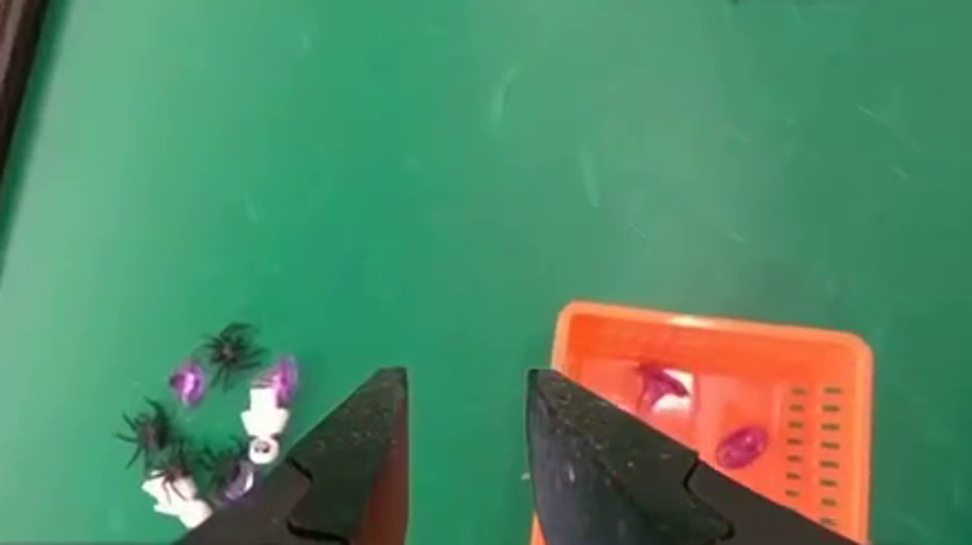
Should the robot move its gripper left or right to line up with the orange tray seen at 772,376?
Right.
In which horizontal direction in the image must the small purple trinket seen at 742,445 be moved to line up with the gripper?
Left.
